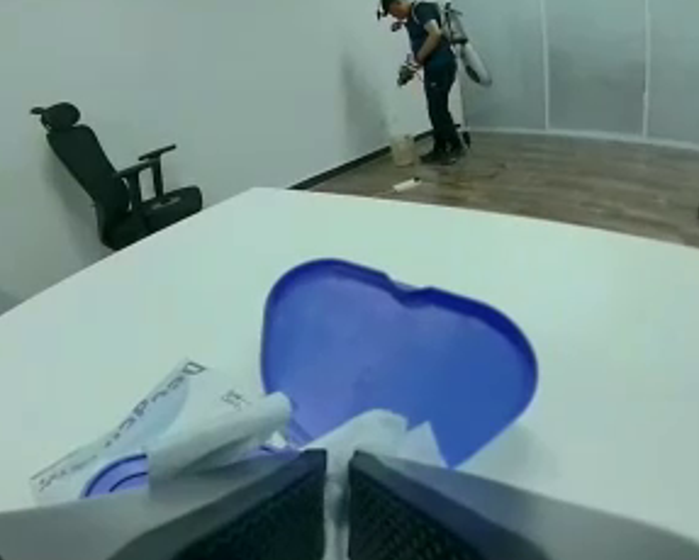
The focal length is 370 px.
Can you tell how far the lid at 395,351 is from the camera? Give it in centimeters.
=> 13.2 cm.
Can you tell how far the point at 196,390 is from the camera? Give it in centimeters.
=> 15.1 cm.
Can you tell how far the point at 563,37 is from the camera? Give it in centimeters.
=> 304.3 cm.
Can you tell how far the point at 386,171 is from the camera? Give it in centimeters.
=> 314.9 cm.
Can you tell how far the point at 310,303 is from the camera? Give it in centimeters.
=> 15.0 cm.
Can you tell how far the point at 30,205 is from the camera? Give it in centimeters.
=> 166.5 cm.
